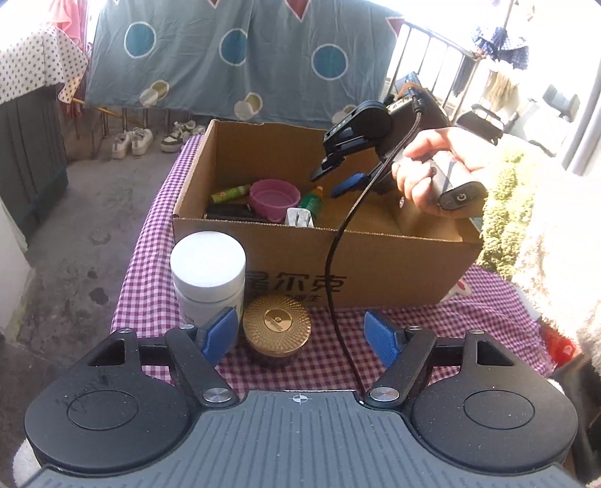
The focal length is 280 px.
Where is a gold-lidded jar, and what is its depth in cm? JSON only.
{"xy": [276, 325], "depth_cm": 21.3}
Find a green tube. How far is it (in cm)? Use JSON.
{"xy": [231, 193], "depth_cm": 36.0}
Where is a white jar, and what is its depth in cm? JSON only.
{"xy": [209, 276], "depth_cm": 16.0}
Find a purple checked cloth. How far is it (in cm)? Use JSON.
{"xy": [150, 240], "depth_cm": 29.4}
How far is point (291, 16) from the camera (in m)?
1.050
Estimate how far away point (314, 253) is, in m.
0.222
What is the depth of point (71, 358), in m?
0.518
